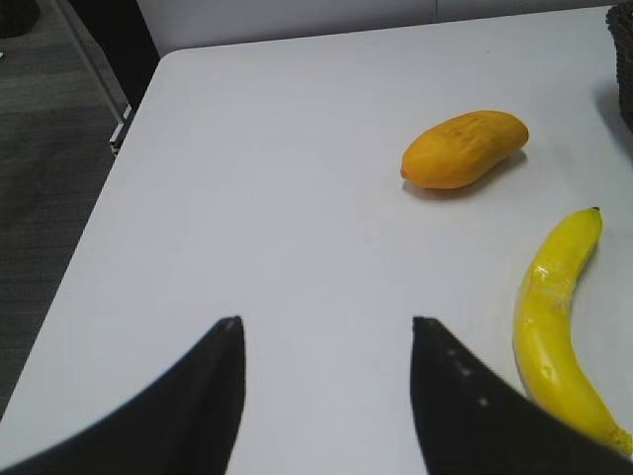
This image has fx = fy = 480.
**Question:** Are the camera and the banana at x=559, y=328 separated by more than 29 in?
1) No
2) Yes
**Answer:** 1

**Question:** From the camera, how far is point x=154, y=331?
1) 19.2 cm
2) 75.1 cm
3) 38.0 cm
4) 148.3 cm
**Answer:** 3

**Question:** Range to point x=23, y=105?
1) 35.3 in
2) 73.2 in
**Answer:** 2

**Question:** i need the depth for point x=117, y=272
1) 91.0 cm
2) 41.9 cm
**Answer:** 2

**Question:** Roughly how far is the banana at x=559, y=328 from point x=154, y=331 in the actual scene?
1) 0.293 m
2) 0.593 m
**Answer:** 1

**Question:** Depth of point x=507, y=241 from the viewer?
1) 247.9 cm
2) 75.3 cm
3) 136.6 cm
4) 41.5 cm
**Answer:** 4

